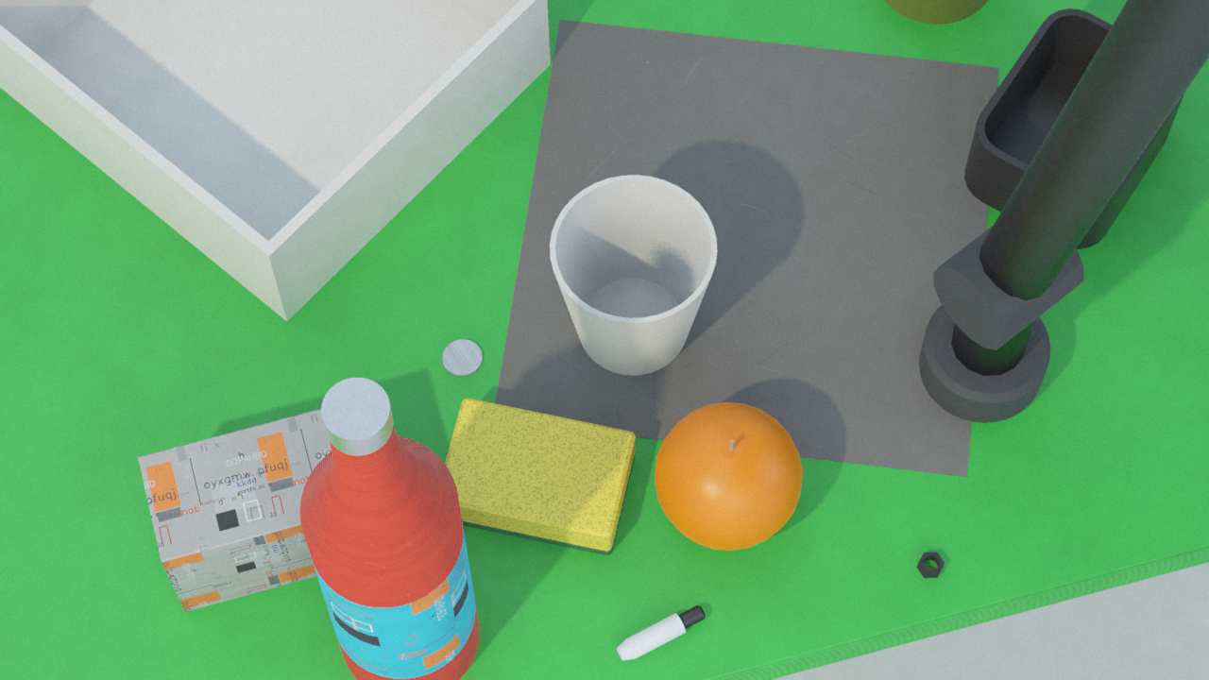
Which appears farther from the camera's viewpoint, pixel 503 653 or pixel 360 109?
pixel 360 109

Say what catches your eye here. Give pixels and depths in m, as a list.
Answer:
- box [234, 509]: 1.295 m
- sponge [540, 475]: 1.354 m

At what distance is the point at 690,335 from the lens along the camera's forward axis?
142.4cm

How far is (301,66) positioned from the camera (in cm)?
150.2

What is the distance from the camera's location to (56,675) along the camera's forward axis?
1339 millimetres

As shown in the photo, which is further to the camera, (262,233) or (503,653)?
(262,233)

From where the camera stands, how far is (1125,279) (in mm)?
1438

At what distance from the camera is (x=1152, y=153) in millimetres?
1444

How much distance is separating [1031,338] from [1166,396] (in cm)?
9.0

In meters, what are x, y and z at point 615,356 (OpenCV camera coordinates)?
(0.006, 0.009, 1.383)

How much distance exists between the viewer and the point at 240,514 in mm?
1294

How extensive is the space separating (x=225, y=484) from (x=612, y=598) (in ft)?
0.726

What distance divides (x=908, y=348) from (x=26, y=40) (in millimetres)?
560

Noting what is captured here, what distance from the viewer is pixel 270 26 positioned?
4.969 ft

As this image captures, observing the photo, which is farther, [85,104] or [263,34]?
[263,34]

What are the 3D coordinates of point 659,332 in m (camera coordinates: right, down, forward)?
(0.030, -0.004, 1.345)

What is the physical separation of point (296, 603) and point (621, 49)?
39.9 cm

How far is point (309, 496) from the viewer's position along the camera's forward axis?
116.7cm
